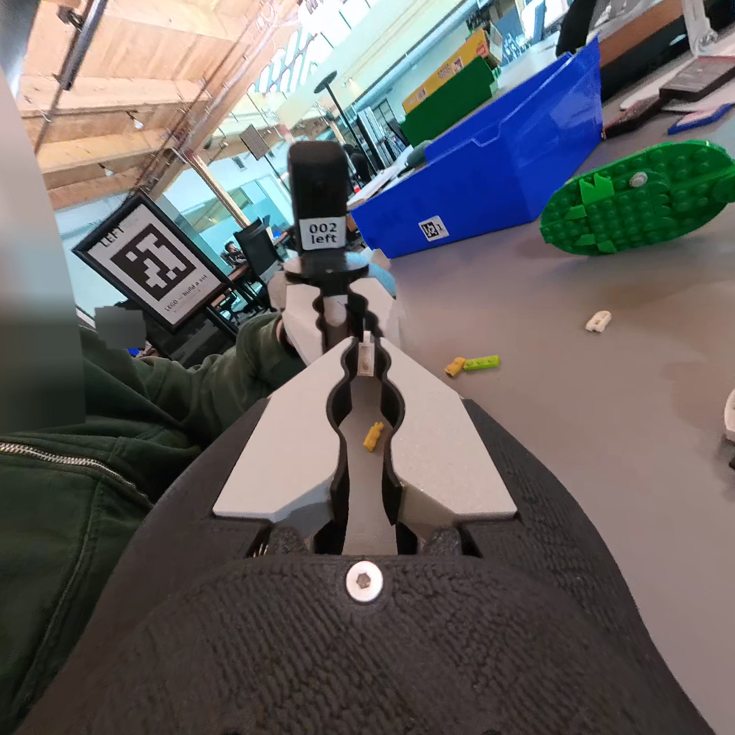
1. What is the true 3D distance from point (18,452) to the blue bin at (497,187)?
473 mm
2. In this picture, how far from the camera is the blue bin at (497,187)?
323 mm
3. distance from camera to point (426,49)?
4997 mm
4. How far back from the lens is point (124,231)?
821 mm
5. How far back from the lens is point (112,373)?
322 mm
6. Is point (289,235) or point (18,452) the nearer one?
Point (18,452)
